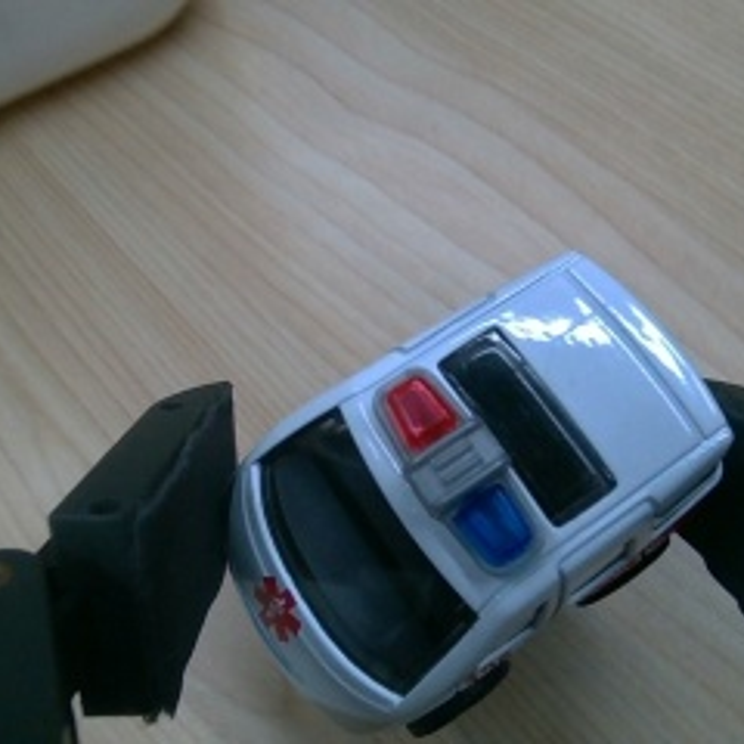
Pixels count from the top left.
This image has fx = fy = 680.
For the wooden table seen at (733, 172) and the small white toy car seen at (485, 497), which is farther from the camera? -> wooden table
